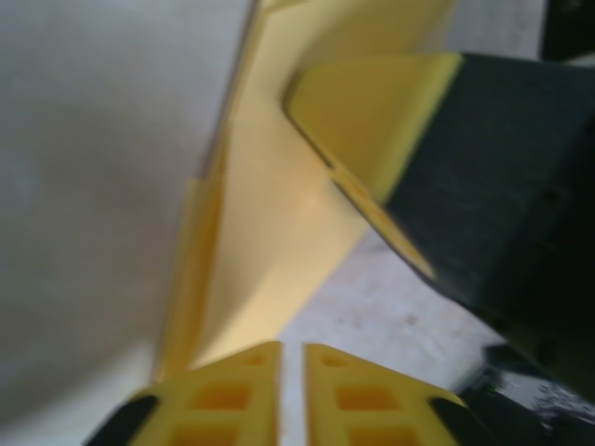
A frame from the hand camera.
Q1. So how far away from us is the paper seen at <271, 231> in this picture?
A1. About 11.4 cm.

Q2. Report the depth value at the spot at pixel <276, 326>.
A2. About 13.1 cm.

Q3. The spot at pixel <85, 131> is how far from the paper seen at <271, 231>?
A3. About 5.8 cm.

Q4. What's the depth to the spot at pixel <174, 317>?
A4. About 9.9 cm.

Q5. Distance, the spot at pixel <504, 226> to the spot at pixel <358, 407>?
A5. About 5.1 cm.

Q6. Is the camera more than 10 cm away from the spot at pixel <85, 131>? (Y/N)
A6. N.

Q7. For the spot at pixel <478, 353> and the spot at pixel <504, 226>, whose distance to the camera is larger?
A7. The spot at pixel <478, 353>.

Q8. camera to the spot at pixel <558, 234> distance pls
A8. About 8.8 cm.

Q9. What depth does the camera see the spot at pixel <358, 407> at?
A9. About 7.1 cm.

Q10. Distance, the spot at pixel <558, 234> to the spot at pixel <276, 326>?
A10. About 8.9 cm.

